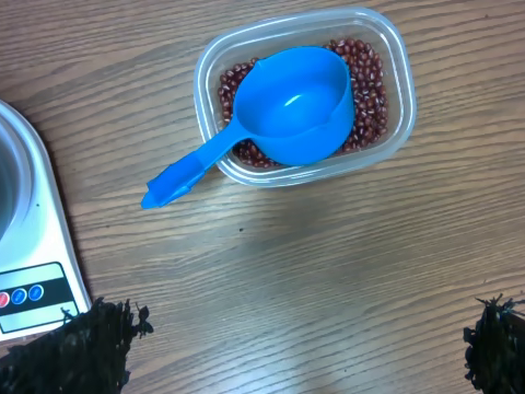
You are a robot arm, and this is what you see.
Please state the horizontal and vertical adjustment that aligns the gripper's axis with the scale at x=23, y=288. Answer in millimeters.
left: 246 / down: 128
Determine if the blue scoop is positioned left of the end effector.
yes
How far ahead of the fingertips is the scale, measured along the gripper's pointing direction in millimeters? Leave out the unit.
169
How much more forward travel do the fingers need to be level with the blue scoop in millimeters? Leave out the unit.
232
